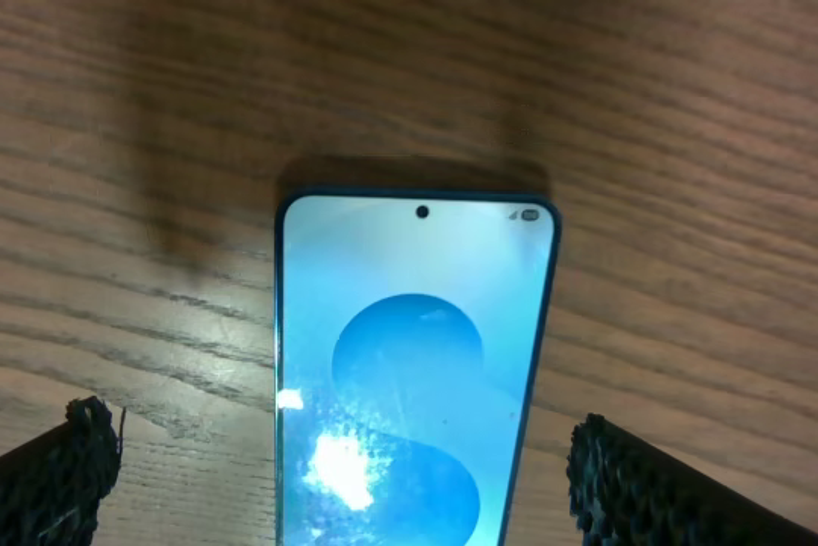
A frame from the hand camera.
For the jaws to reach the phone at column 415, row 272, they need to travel 20 mm right, 16 mm up and 45 mm forward.
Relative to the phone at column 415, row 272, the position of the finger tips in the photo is lower.
